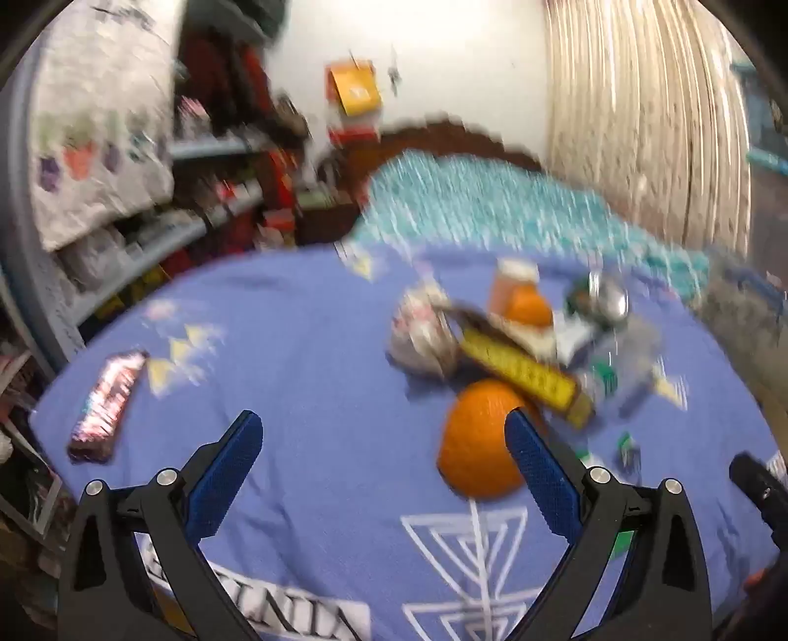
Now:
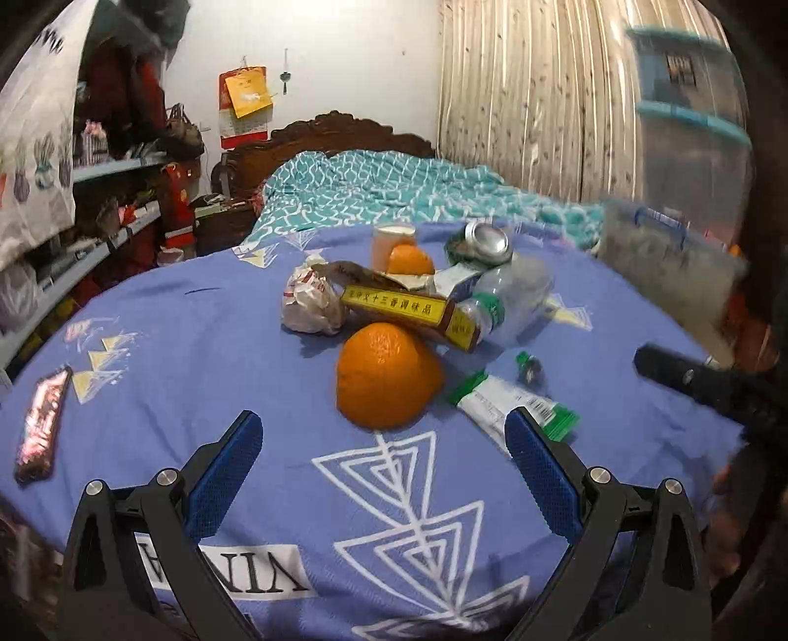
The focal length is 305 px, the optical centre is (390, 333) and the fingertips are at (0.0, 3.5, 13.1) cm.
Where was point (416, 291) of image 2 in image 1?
[541, 357]
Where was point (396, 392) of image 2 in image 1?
[499, 463]
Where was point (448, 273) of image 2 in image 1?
[568, 330]
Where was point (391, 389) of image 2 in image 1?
[495, 459]
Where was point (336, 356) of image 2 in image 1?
[445, 411]
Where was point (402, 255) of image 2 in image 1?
[523, 301]
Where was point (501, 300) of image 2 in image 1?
[616, 373]
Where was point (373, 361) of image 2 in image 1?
[488, 431]
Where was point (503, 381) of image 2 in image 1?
[601, 461]
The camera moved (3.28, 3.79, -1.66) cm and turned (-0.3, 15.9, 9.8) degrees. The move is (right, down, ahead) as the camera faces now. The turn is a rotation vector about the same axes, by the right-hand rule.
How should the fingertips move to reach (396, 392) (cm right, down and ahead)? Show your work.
Match in image 1: (499, 463)
Lens distortion: too large to triangulate
Depth ≈ 21.4 cm
Right of the camera = (x - centre x) × depth / focal length = (396 - 390) × 21.4 / 305 = 0.4 cm
Down from the camera = (y - centre y) × depth / focal length = (392 - 333) × 21.4 / 305 = 4.1 cm
Offset = (right, down, depth) - fingertips = (0.4, 4.1, 21.4) - (0.0, 3.5, 13.1) = (0.4, 0.6, 8.3) cm
Between the fingers? no
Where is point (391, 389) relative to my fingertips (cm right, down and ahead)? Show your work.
Match in image 1: (495, 459)
Lens distortion: too large to triangulate
Depth ≈ 21.3 cm
Right of the camera = (x - centre x) × depth / focal length = (391 - 390) × 21.3 / 305 = 0.1 cm
Down from the camera = (y - centre y) × depth / focal length = (389 - 333) × 21.3 / 305 = 3.9 cm
Offset = (right, down, depth) - fingertips = (0.1, 3.9, 21.3) - (0.0, 3.5, 13.1) = (0.1, 0.4, 8.2) cm
Between the fingers? no
